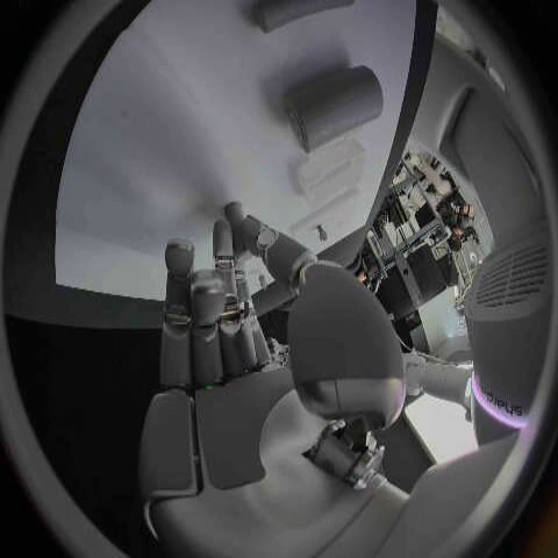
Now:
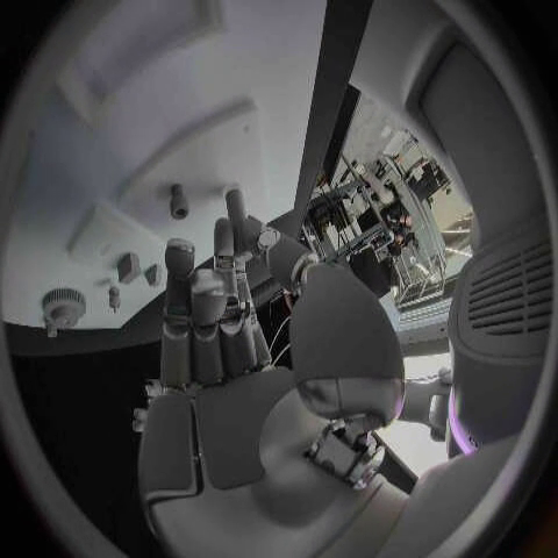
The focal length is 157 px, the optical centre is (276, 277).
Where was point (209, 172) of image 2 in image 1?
[332, 216]
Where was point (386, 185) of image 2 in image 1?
[442, 175]
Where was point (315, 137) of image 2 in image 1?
[381, 186]
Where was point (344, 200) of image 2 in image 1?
[401, 196]
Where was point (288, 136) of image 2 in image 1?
[368, 192]
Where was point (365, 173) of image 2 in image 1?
[420, 164]
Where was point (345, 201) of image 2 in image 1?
[402, 197]
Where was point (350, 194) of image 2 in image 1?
[406, 190]
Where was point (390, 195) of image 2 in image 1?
[446, 186]
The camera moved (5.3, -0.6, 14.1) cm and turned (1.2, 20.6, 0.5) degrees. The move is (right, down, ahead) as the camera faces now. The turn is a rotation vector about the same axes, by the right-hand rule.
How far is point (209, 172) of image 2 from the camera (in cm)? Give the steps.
Same point in image 1: (332, 216)
Lens distortion: too large to triangulate
Depth ≈ 10.7 cm
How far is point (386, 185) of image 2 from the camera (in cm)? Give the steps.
Same point in image 1: (442, 175)
Lens distortion: too large to triangulate
Depth ≈ 185.4 cm
